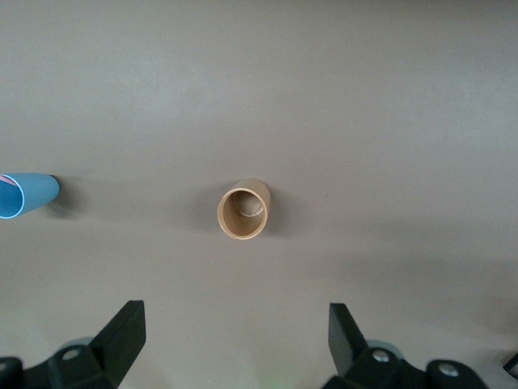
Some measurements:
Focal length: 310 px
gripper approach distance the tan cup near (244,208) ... 0.440 meters
